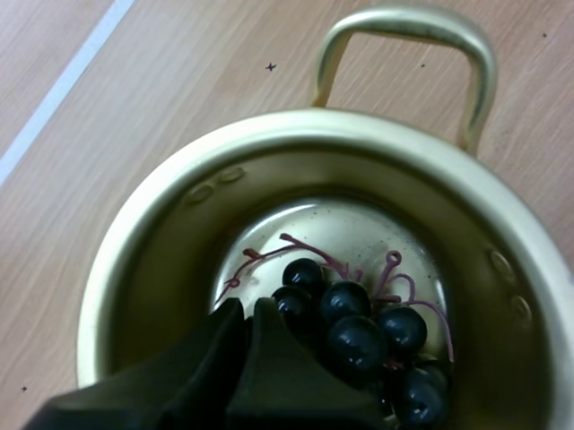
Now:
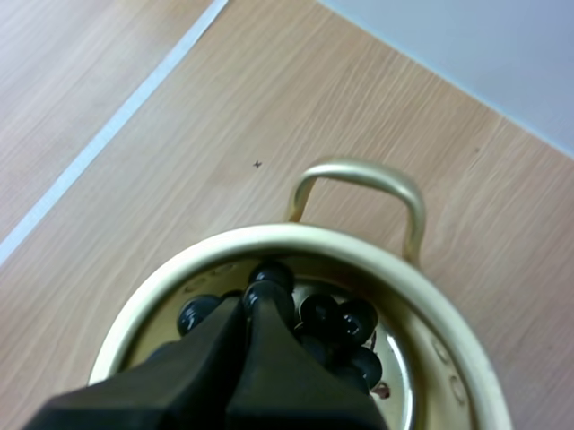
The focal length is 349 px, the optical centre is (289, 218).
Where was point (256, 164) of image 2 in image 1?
[270, 67]
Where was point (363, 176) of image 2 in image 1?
[415, 24]
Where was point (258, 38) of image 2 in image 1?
out of view
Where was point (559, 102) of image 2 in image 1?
out of view
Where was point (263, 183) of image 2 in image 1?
[278, 88]
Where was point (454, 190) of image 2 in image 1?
[510, 87]
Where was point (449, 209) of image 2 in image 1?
[504, 111]
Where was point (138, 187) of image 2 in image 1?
[136, 100]
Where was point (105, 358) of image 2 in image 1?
[98, 275]
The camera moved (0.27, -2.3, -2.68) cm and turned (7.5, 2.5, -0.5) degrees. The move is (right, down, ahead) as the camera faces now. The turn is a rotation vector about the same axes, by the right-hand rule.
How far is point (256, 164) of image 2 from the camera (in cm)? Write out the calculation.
Match in image 1: (270, 67)
Lens distortion: small
Corrected for the turn = (270, 67) rotated by (-7.5, -2.5, 0.5) degrees = (257, 118)
Parallax in y = 118 − 164 = -46 px
Pixels from centre = 118 − 218 = -100 px
Depth = (focal length × move down − pixels from centre × move ahead) / parallax = (349 × (-2.3) − (-100) × (-2.68)) / (-46) = (-802.7 − 268) / (-46) = -1070.7 / (-46) = 23.3 cm
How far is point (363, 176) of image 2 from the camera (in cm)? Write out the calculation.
Match in image 1: (415, 24)
Lens distortion: small
Corrected for the turn = (415, 24) rotated by (-7.5, -2.5, 0.5) degrees = (392, 83)
Parallax in y = 83 − 176 = -93 px
Pixels from centre = 83 − 218 = -135 px
Depth = (focal length × move down − pixels from centre × move ahead) / parallax = (349 × (-2.3) − (-135) × (-2.68)) / (-93) = (-802.7 − 361.8) / (-93) = -1164.5 / (-93) = 12.5 cm
